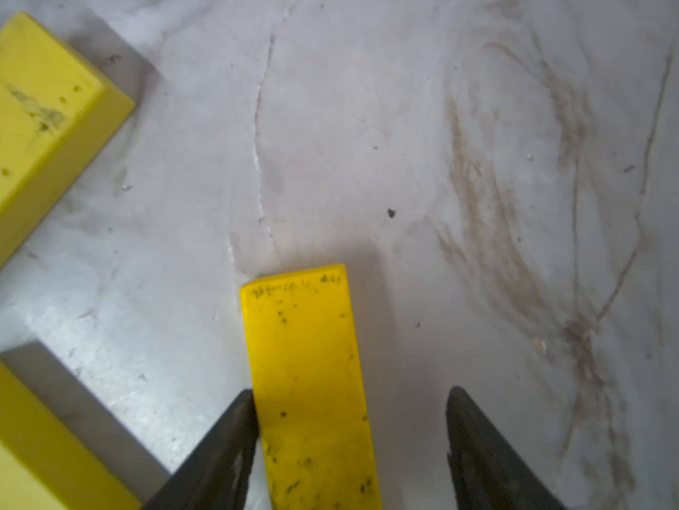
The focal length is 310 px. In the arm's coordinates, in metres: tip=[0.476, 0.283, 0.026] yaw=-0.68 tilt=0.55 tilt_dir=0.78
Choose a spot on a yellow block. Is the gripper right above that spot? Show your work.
Yellow block: at (307, 362)
Spot straight below the gripper: (356, 407)
Offset right in the image ≈ -0.014 m
Offset up in the image ≈ 0.016 m
Image right, in the arm's axes = (cos(yaw), sin(yaw)) = (cos(-0.68), sin(-0.68)) = (0.778, -0.629)
Image up, in the arm's axes = (-sin(yaw), cos(yaw)) = (0.629, 0.778)
Move = offset right · image right + offset up · image up = -0.014 · (0.778, -0.629) + 0.016 · (0.629, 0.778) = (-0.001, 0.021) m
Goal = tip + move = (0.476, 0.283) + (-0.001, 0.021) = (0.475, 0.304) m
Distance to move = √((-0.001)² + 0.021²) = 0.021 m
Lined up (within 0.02 m)? 0.021 ≥ 0.02, so no
